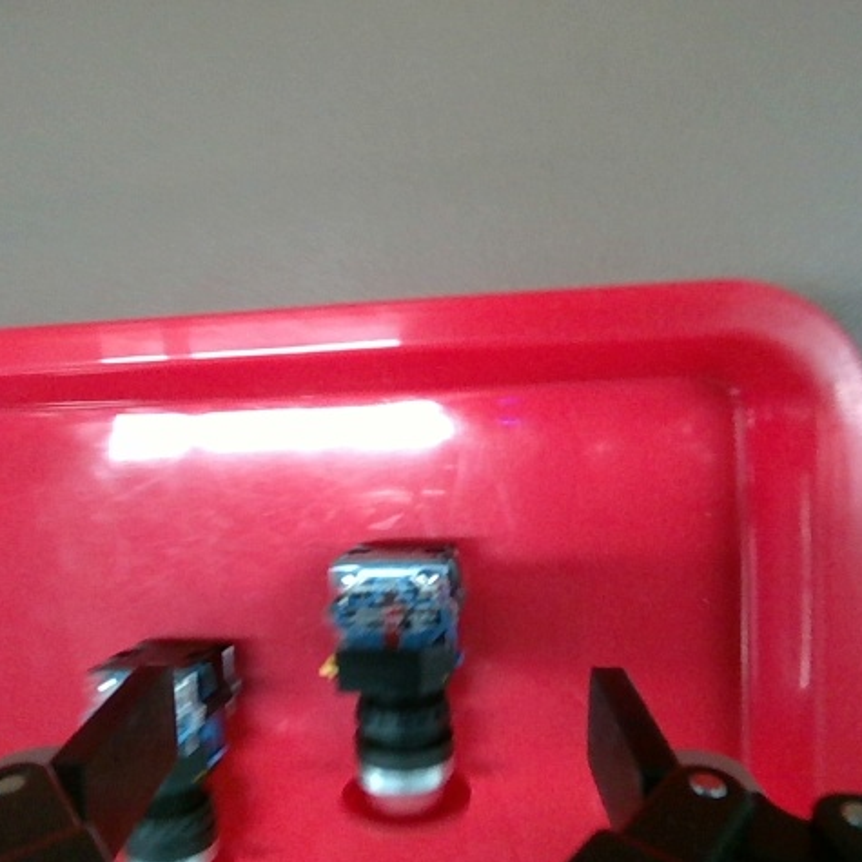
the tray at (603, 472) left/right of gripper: Right
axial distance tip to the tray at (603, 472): 2 inches
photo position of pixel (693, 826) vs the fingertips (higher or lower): Lower
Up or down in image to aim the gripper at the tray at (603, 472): Up
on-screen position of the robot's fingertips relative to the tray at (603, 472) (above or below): Below
